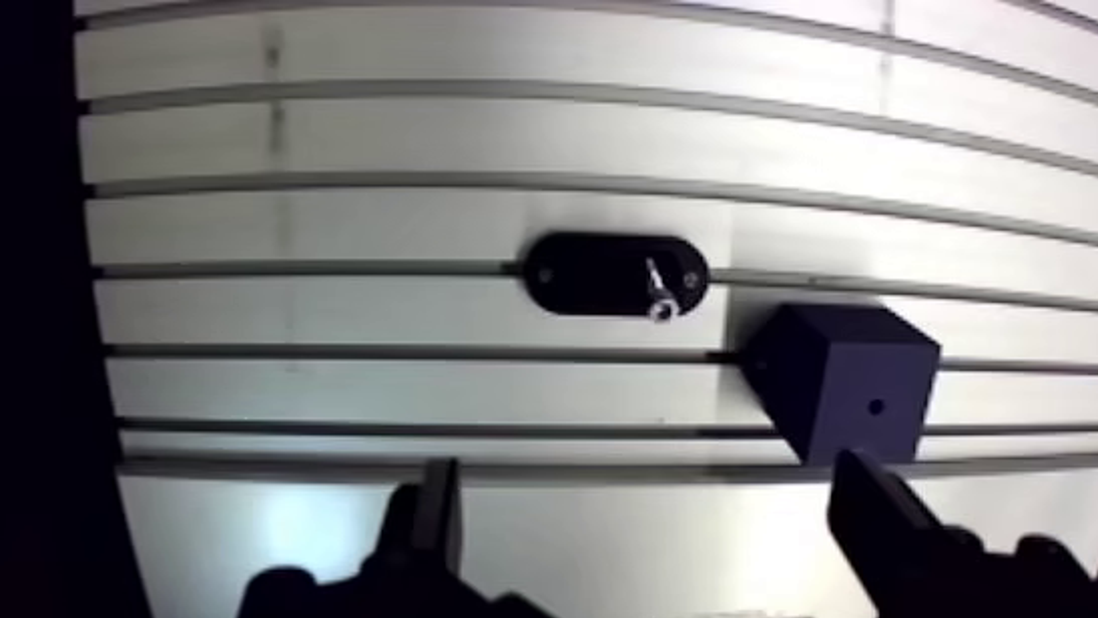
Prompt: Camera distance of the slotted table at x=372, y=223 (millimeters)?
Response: That's 411 mm.

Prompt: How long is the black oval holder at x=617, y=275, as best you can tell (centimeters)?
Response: My estimate is 10.7 cm.

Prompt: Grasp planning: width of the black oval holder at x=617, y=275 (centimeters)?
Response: Just about 4.5 cm.

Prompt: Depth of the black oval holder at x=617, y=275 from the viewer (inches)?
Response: I'd say 16.3 in.

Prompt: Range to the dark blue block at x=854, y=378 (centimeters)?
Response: Looks like 38.4 cm.

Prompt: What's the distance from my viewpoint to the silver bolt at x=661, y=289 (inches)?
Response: Close to 15.3 in.

